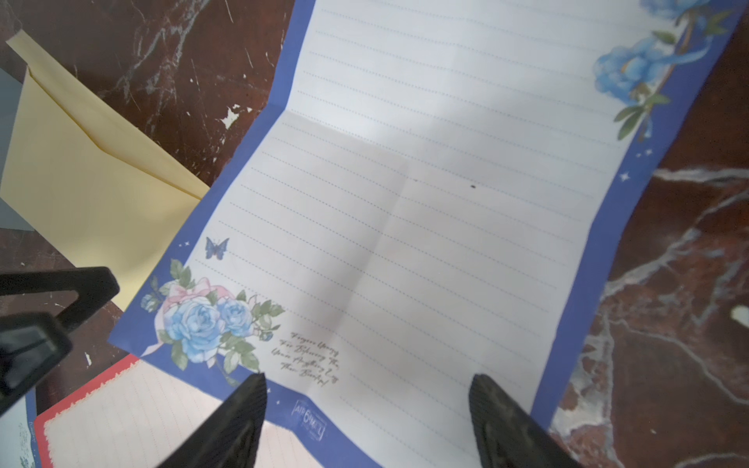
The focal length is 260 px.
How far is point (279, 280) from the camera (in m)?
0.126
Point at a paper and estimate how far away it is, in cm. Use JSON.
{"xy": [373, 264], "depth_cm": 12.4}
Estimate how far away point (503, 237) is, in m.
0.116
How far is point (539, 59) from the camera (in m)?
0.108
